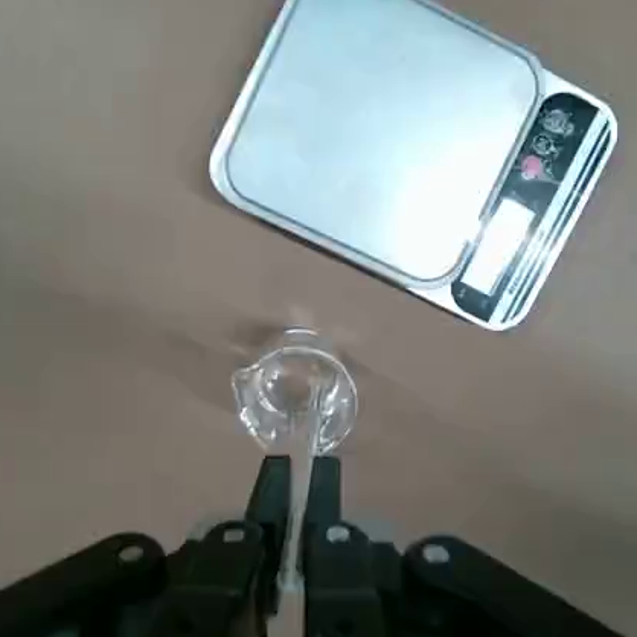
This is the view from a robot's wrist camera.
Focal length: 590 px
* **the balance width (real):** 20.1 centimeters
